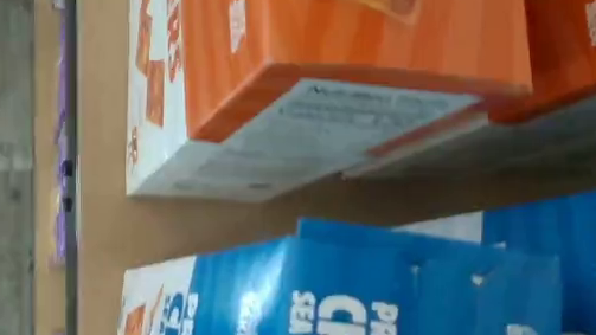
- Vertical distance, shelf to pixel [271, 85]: 19 cm
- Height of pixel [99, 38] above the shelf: 0 cm
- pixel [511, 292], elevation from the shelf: 21 cm
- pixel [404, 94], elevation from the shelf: 20 cm
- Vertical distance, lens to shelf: 36 cm
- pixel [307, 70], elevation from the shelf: 21 cm
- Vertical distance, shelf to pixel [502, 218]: 14 cm
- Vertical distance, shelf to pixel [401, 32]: 21 cm
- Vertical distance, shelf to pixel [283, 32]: 21 cm
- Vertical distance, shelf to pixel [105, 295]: 0 cm
